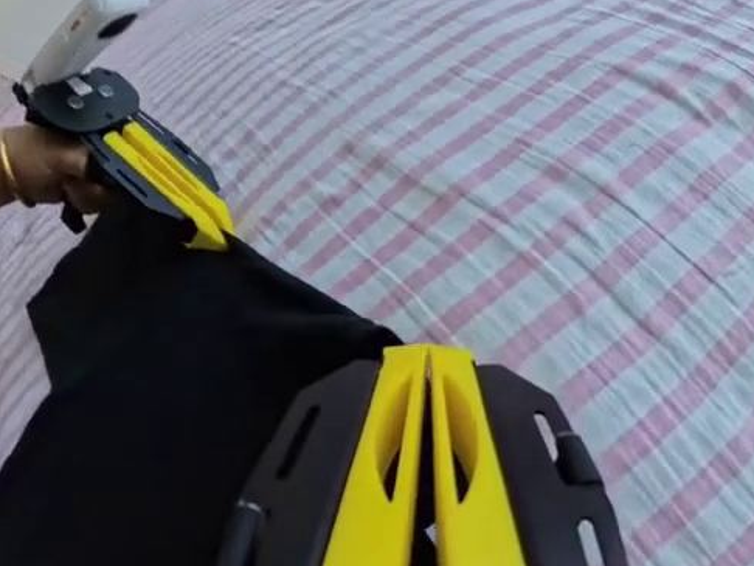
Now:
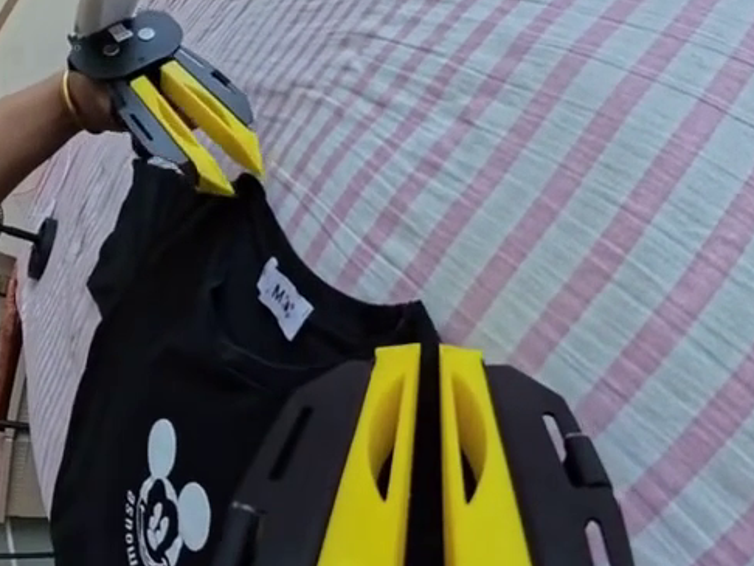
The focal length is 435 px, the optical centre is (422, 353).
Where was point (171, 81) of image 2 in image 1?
moved
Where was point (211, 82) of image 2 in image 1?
moved
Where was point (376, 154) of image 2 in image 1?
[649, 411]
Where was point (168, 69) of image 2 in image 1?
moved
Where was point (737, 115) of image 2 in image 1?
out of view
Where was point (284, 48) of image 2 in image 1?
[428, 117]
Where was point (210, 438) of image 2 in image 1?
out of view
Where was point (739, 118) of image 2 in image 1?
out of view
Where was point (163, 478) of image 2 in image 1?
out of view
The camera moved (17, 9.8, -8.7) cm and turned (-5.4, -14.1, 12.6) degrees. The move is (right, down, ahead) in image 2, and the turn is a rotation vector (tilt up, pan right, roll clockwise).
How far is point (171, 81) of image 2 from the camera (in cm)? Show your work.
Match in image 1: it moved, so can't triangulate
Depth ≈ 24.6 cm
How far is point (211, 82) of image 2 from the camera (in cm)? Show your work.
Match in image 1: it moved, so can't triangulate
Depth ≈ 25.9 cm
